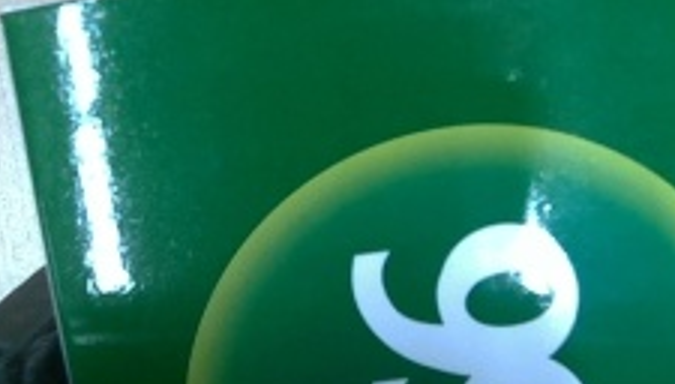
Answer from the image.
The camera depth at the spot at pixel (259, 172) is 5.9 cm.
Between the spot at pixel (10, 199) and the spot at pixel (208, 268), the greater distance from the camera belongs to the spot at pixel (10, 199).
In camera coordinates, the green carton @ (466, 286) has a depth of 5.8 cm.
The estimated depth of the spot at pixel (367, 376) from the camera is 6.0 cm.
Along the camera's viewing axis, the spot at pixel (139, 55) is 5.9 cm out.
Between the green carton @ (466, 286) and the spot at pixel (139, 55), the distance is 3.5 cm.
Looking through the camera, the spot at pixel (403, 247) is about 5.8 cm away.
The camera depth at the spot at pixel (367, 169) is 5.8 cm.
